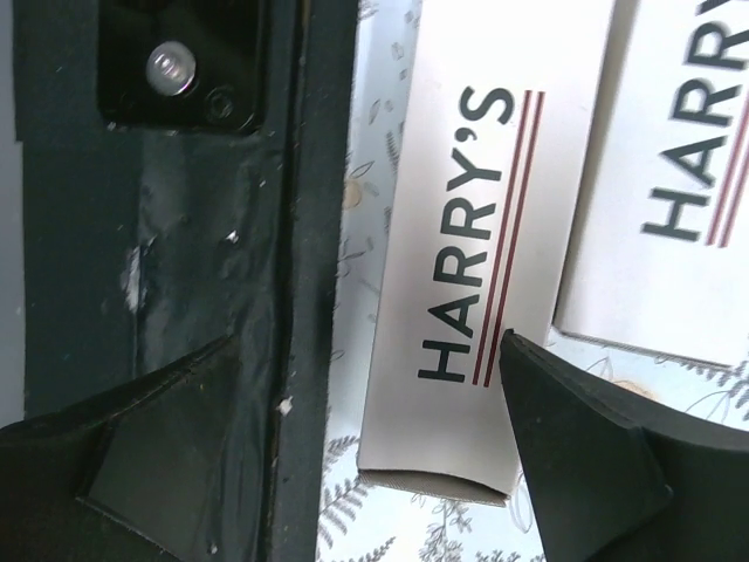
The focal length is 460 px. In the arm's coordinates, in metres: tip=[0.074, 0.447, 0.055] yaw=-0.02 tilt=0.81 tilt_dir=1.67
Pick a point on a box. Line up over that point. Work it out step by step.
Box: pixel (508, 70)
Going straight down, the gripper lands at: (370, 345)
Error right in the image ≈ 0.042 m
Error up in the image ≈ 0.085 m
Image right, in the arm's axes = (cos(yaw), sin(yaw)) = (cos(-0.02), sin(-0.02)) = (1.000, -0.020)
Image up, in the arm's axes = (-sin(yaw), cos(yaw)) = (0.020, 1.000)
Move = error right × image right + error up × image up = 0.042 × (1.000, -0.020) + 0.085 × (0.020, 1.000) = (0.044, 0.084) m
New position = tip + move = (0.074, 0.447) + (0.044, 0.084) = (0.118, 0.531) m
Distance to move = √(0.044² + 0.084²) = 0.095 m
Lined up before the move (within 0.02 m)? 0.095 ≥ 0.02, so no
